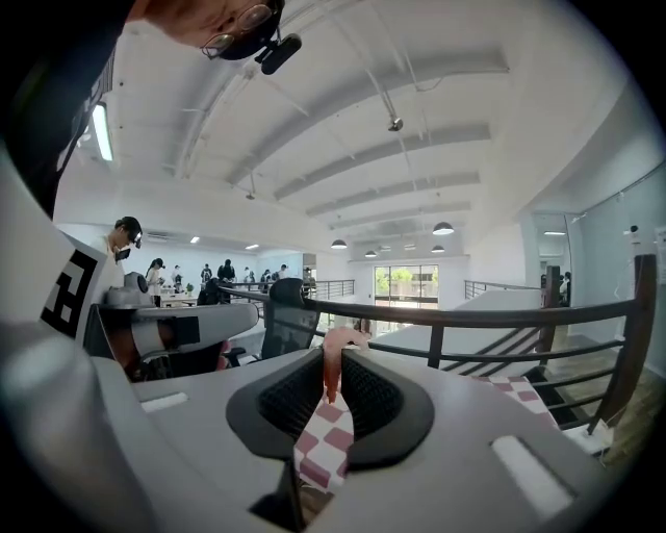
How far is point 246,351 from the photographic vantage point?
96.8 cm

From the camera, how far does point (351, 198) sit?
470.7 cm

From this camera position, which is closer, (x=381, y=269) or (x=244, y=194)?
(x=244, y=194)

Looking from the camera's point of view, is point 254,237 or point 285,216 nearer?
point 254,237

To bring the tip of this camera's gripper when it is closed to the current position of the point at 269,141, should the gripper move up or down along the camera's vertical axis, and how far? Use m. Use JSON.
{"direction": "up", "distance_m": 2.432}

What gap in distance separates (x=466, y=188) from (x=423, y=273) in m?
3.293

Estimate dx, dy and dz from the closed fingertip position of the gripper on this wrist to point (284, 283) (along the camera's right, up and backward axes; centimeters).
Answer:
(-31.0, -3.4, -88.6)

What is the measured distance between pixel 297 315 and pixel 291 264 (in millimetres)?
5063

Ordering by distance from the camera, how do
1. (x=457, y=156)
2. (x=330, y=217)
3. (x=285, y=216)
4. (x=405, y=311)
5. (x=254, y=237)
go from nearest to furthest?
(x=405, y=311), (x=457, y=156), (x=254, y=237), (x=285, y=216), (x=330, y=217)

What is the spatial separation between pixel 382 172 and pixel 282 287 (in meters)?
3.827

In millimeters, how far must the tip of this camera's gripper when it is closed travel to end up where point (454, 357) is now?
864

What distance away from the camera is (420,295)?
565.0 centimetres

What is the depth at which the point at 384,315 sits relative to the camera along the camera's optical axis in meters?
0.790

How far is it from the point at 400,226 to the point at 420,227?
788 millimetres

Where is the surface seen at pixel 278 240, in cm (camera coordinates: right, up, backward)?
(-176.6, 93.8, -483.8)

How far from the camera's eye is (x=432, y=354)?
2.092 feet

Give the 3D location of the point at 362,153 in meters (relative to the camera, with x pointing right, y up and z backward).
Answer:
(0.619, 2.483, -2.869)

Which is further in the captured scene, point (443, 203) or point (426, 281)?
point (426, 281)

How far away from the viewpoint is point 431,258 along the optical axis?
17.572 ft

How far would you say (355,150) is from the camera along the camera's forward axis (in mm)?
2778

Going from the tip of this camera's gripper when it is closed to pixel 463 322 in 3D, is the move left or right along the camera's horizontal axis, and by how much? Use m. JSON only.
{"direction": "right", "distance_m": 0.604}

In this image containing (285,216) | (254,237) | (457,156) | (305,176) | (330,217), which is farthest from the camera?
(330,217)

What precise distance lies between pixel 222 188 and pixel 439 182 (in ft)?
18.389

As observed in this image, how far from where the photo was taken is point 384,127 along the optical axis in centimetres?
212.8

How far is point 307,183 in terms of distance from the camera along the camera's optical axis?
12.344 feet

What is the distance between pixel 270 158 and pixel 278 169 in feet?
1.784

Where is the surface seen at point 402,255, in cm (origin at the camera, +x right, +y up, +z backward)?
(273.9, 58.7, -596.9)
